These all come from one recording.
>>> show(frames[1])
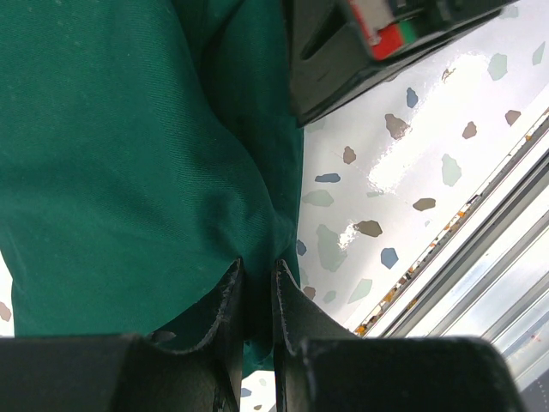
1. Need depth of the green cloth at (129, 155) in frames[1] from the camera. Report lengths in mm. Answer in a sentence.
From the look of it, the green cloth at (129, 155) in frames[1] is 152 mm from the camera.
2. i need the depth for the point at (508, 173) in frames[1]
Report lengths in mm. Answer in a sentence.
From the look of it, the point at (508, 173) in frames[1] is 205 mm from the camera.
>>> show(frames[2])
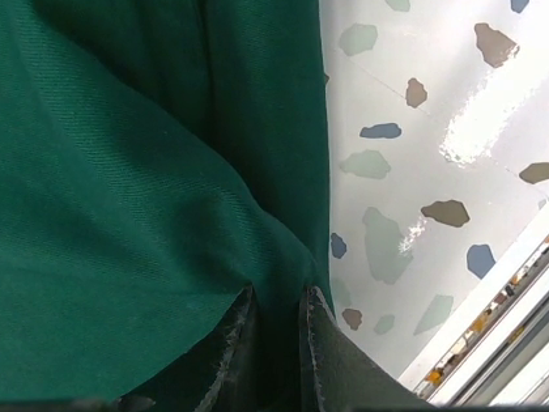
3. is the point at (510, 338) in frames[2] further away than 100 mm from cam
Yes.
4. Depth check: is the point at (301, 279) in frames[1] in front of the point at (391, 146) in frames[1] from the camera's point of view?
No.
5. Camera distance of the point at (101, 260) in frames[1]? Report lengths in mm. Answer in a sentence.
Measured from the camera, the point at (101, 260) in frames[1] is 175 mm away.
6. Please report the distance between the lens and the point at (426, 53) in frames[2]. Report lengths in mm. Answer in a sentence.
The point at (426, 53) in frames[2] sits 192 mm from the camera.
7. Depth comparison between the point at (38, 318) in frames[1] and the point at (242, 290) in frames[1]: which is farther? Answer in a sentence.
Comparing the point at (38, 318) in frames[1] with the point at (242, 290) in frames[1], the object at greater depth is the point at (38, 318) in frames[1].
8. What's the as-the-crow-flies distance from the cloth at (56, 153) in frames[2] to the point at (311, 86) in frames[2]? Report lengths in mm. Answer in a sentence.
The direct distance between the cloth at (56, 153) in frames[2] and the point at (311, 86) in frames[2] works out to 85 mm.
